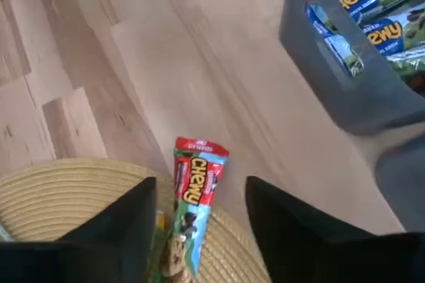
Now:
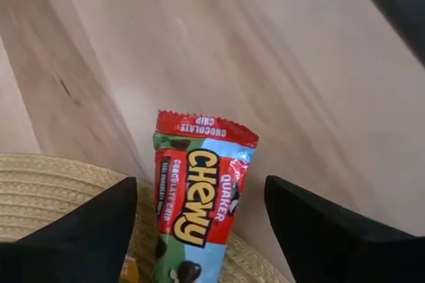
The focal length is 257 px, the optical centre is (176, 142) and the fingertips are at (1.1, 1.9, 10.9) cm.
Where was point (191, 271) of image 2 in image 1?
[191, 217]
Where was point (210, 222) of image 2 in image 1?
[201, 194]
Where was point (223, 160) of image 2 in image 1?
[209, 163]
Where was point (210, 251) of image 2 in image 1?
[201, 208]
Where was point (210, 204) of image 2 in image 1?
[201, 185]
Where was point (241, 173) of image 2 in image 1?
[218, 170]
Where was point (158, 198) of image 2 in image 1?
[175, 181]
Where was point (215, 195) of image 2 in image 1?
[204, 180]
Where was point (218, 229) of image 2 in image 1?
[205, 197]
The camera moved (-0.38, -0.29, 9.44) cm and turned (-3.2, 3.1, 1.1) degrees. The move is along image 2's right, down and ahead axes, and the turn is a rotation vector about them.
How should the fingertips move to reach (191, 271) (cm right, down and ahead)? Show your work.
Match in image 1: (191, 217)
Lens distortion: small
Without the rotation = (191, 217) rotated by (3.2, -3.1, -1.1) degrees = (178, 201)
Shift in y = 201 − 271 = -70 px
Pixels from centre = 201 − 142 = 59 px
Depth = (focal length × move down − pixels from centre × move ahead) ÷ shift = (257 × (-0.29) − 59 × 9.44) ÷ (-70) = (-74.53 − 556.96) ÷ (-70) = -631.49 ÷ (-70) = 9.0 cm
Right of the camera = (x − centre x) × depth ÷ focal length = (191 − 176) × 9.0 ÷ 257 = 0.5 cm
Down from the camera = (y − centre y) × depth ÷ focal length = (271 − 142) × 9.0 ÷ 257 = 4.5 cm
Offset = (right, down, depth) − fingertips = (0.5, 4.5, 9.0) − (1.1, 1.9, 10.9) = (-0.6, 2.6, -1.9) cm
Between the fingers? no
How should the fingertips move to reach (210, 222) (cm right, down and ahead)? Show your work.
Match in image 1: (201, 194)
Lens distortion: small
Without the rotation = (201, 194) rotated by (3.2, -3.1, -1.1) degrees = (188, 179)
Shift in y = 179 − 222 = -43 px
Pixels from centre = 179 − 142 = 37 px
Depth = (focal length × move down − pixels from centre × move ahead) ÷ shift = (257 × (-0.29) − 37 × 9.44) ÷ (-43) = (-74.53 − 349.28) ÷ (-43) = -423.81 ÷ (-43) = 9.9 cm
Right of the camera = (x − centre x) × depth ÷ focal length = (210 − 176) × 9.9 ÷ 257 = 1.3 cm
Down from the camera = (y − centre y) × depth ÷ focal length = (222 − 142) × 9.9 ÷ 257 = 3.1 cm
Offset = (right, down, depth) − fingertips = (1.3, 3.1, 9.9) − (1.1, 1.9, 10.9) = (0.2, 1.2, -1.0) cm
Between the fingers? yes
